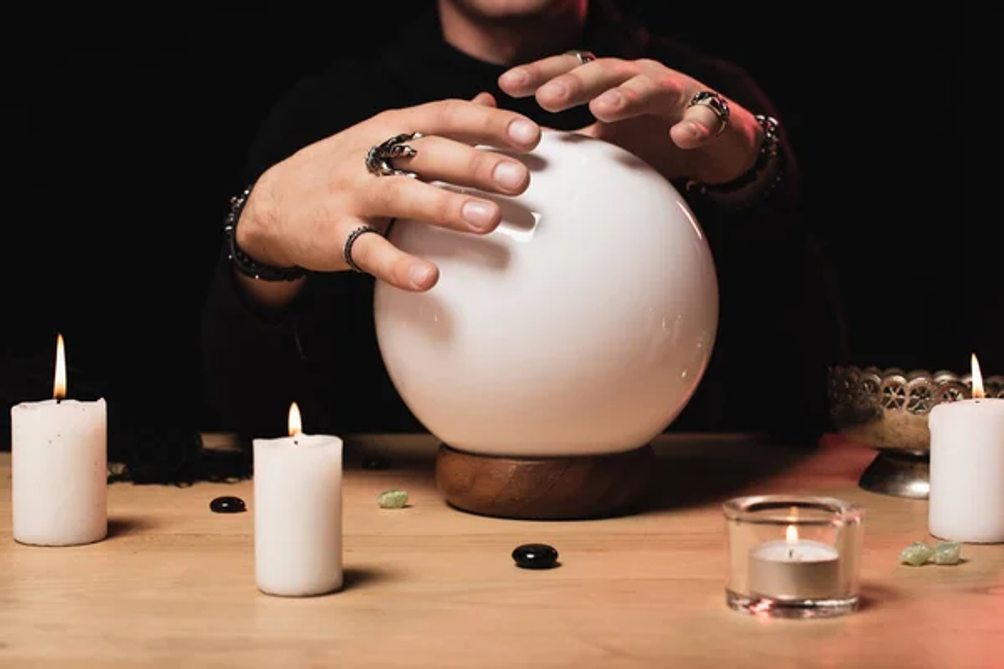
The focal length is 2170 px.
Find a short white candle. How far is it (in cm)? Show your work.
Pixel: (59, 467)
Edge pixels: (59, 335), (59, 544)
Size in pixels = 544 − 335 = 209 px
Real size ≈ 11.5 cm
Distance from the camera = focal length × real size / size in pixels = 2170 × 11.5 / 209 = 119.4 cm
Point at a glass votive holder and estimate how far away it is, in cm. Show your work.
Pixel: (793, 556)
Edge pixels: (727, 551), (860, 559)
Size in pixels = √((860 − 727)² + (559 − 551)²) = 133 px
Real size ≈ 6.6 cm
Distance from the camera = focal length × real size / size in pixels = 2170 × 6.6 / 133 = 107.7 cm
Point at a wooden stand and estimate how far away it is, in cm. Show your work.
Pixel: (546, 484)
Edge pixels: (435, 482), (651, 484)
Size in pixels = √((651 − 435)² + (484 − 482)²) = 216 px
Real size ≈ 12.4 cm
Distance from the camera = focal length × real size / size in pixels = 2170 × 12.4 / 216 = 124.6 cm
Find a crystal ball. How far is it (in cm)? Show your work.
Pixel: (558, 311)
Edge pixels: (407, 405), (695, 221)
Size in pixels = √((695 − 407)² + (405 − 221)²) = 342 px
Real size ≈ 18.9 cm
Distance from the camera = focal length × real size / size in pixels = 2170 × 18.9 / 342 = 119.9 cm
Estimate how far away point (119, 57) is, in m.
1.90
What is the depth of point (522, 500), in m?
1.24
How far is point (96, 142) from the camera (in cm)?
189.7
